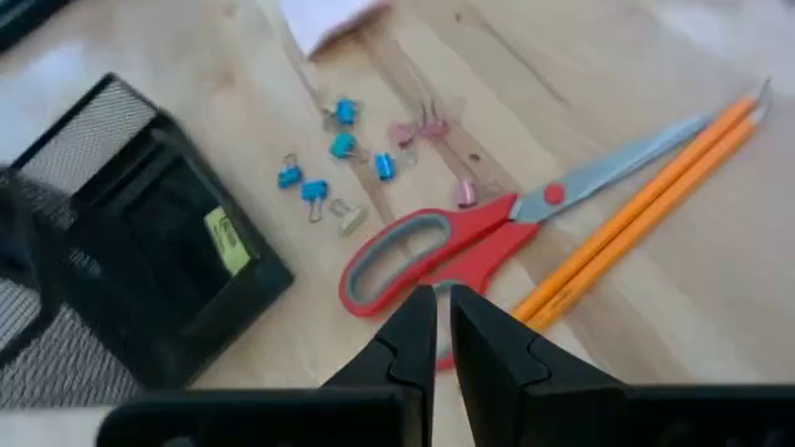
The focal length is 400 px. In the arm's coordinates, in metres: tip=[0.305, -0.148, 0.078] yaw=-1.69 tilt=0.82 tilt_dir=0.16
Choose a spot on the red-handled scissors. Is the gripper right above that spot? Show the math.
Red-handled scissors: pixel (427, 242)
Going straight down, the gripper lands at: (477, 346)
Offset right in the image ≈ -0.023 m
Offset up in the image ≈ 0.055 m
Image right, in the arm's axes = (cos(yaw), sin(yaw)) = (cos(-1.69), sin(-1.69)) = (-0.119, -0.993)
Image up, in the arm's axes = (-sin(yaw), cos(yaw)) = (0.993, -0.119)
Move = offset right × image right + offset up × image up = -0.023 × (-0.119, -0.993) + 0.055 × (0.993, -0.119) = (0.057, 0.016) m
Target = tip + move = (0.305, -0.148) + (0.057, 0.016) = (0.362, -0.132) m
Length of the move = √(0.057² + 0.016²) = 0.059 m
Lined up (within 0.02 m)? 0.059 ≥ 0.02, so no
